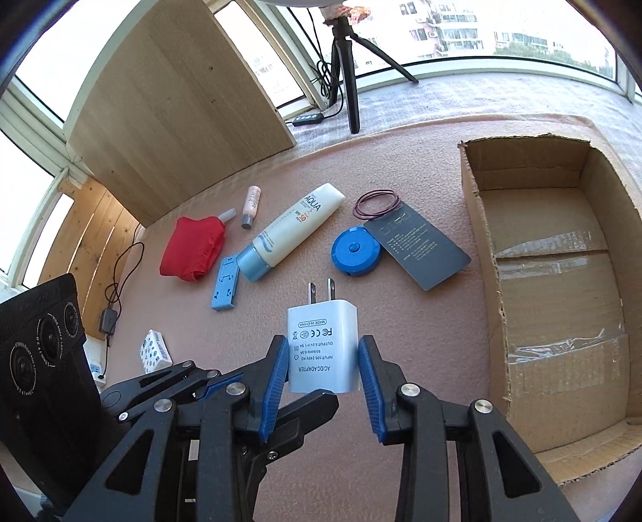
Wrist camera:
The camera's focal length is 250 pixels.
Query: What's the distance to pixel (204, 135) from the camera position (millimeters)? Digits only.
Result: 352
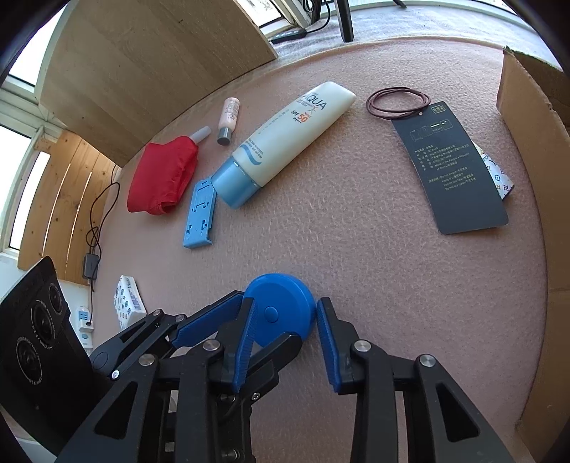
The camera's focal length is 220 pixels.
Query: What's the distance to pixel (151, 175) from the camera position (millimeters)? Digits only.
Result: 218
